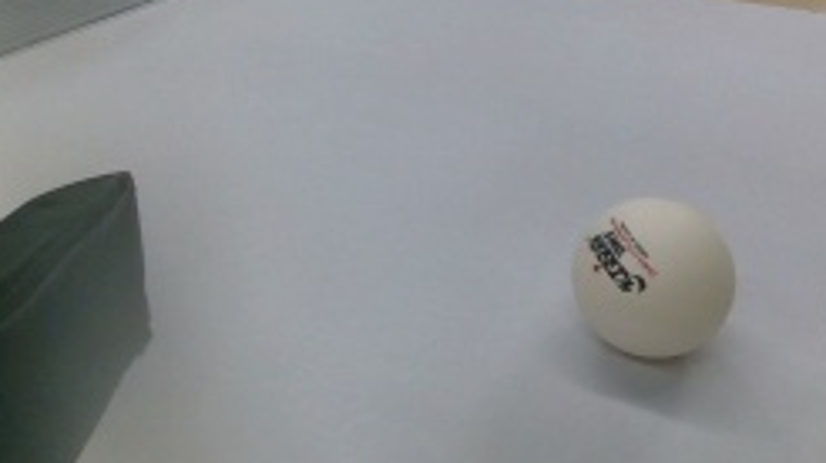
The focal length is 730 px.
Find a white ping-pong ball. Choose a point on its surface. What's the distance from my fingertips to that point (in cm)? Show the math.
Where the fingertips would meet: pixel (479, 192), depth ≈ 11.2 cm
White ping-pong ball: pixel (653, 263), depth ≈ 17.2 cm
Forward = object depth − fingertip depth = 17.2 − 11.2 = 6.0 cm
Right of the fingertips ≈ 4.6 cm
Down from the fingertips ≈ 2.0 cm
Distance = √(forward² + right² + down²) = √(6.0² + 4.6² + 2.0²) = 7.8 cm
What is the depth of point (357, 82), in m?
0.348
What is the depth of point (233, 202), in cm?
26.3
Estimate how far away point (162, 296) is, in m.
0.221
